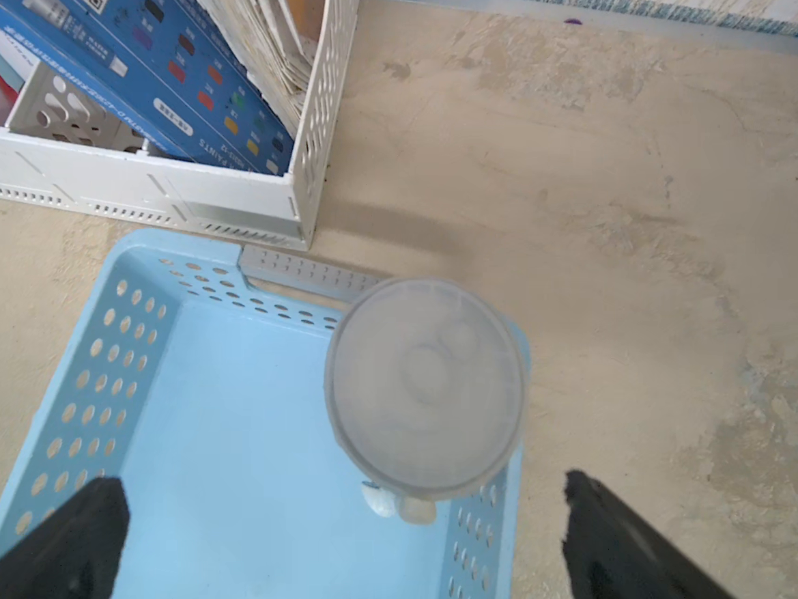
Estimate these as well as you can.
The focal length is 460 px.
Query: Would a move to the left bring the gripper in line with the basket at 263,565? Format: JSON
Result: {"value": true}
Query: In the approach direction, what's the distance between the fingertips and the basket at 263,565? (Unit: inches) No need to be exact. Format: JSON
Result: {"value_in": 4}
